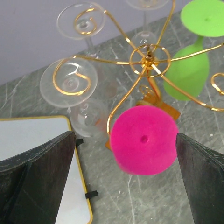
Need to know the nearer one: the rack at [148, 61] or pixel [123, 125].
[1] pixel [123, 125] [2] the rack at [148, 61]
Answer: [1] pixel [123, 125]
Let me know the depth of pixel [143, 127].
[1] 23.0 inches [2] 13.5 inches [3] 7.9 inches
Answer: [3] 7.9 inches
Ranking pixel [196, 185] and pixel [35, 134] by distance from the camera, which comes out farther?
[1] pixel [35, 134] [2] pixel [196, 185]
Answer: [1] pixel [35, 134]
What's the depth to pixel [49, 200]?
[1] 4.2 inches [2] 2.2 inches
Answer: [1] 4.2 inches
